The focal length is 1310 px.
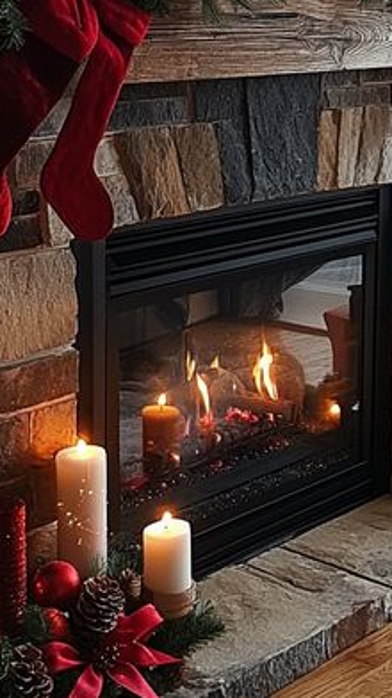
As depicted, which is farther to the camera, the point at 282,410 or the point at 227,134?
the point at 282,410

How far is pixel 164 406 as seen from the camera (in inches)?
119

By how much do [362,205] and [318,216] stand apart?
0.65 feet

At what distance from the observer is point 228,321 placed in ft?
10.3

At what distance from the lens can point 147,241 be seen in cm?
277

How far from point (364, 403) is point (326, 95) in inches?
34.6

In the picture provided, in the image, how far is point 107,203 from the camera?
2.31 m

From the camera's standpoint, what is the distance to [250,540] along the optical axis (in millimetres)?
3183

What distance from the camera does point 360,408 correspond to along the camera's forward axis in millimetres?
3494

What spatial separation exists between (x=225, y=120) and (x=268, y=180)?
202 millimetres

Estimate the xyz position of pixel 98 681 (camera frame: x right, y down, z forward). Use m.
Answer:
(-0.17, 0.58, 2.34)

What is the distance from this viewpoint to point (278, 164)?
2937mm

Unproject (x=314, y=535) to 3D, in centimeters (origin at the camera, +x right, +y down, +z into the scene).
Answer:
(30, 46, 330)

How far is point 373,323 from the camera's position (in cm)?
345

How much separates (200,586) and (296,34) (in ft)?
4.11

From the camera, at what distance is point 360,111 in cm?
314

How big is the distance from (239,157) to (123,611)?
99cm

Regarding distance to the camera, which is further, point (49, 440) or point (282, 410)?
point (282, 410)

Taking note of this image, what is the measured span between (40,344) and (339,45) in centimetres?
99

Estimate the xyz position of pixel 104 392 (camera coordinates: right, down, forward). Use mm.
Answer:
(-193, 91, 2781)
